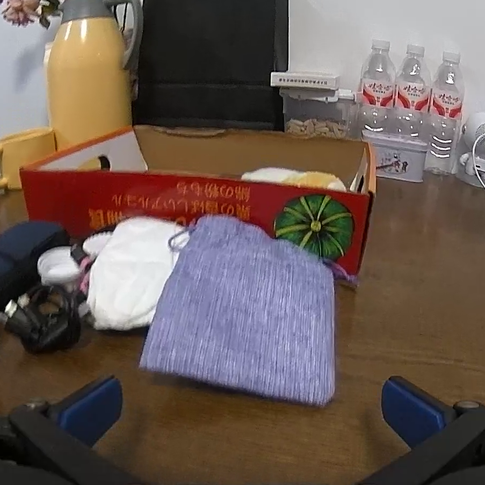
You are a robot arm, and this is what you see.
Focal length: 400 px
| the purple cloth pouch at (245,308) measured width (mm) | 97 |
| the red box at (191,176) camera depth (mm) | 292 |
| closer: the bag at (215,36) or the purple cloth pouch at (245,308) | purple cloth pouch |
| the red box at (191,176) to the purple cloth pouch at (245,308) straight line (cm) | 12.7 |
